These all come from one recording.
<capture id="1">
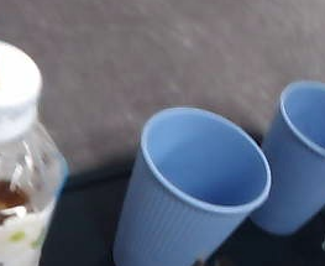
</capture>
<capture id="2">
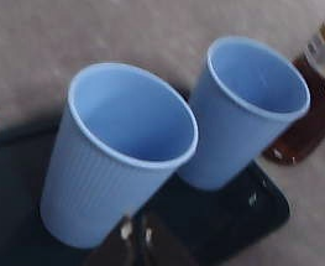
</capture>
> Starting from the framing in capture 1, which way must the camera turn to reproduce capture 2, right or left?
right
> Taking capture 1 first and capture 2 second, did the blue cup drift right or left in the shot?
left
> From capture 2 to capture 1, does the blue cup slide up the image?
no
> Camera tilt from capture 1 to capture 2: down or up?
down
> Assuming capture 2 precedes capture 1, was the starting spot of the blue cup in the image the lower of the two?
no
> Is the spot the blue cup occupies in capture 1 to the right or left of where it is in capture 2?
right
